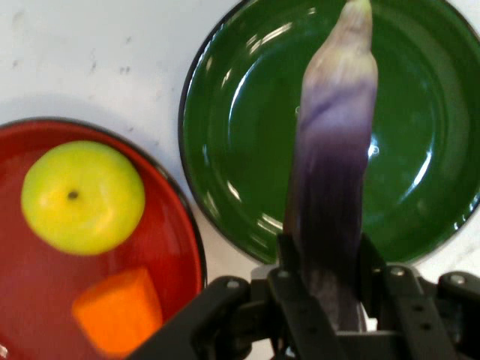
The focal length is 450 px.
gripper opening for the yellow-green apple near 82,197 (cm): 8.1
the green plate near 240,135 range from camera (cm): 35.4
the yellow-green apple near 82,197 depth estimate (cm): 30.9
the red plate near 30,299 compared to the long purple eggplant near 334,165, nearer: long purple eggplant
